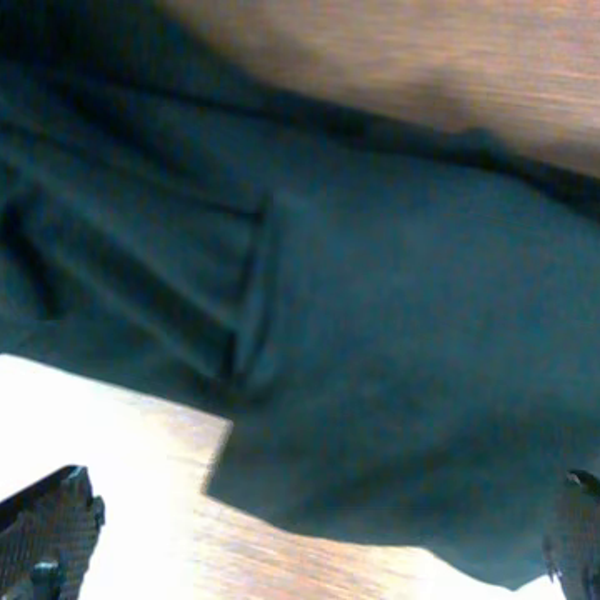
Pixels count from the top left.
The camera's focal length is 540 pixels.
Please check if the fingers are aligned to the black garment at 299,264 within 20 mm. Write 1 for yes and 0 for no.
1
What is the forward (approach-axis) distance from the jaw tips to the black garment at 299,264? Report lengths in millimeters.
121 mm.
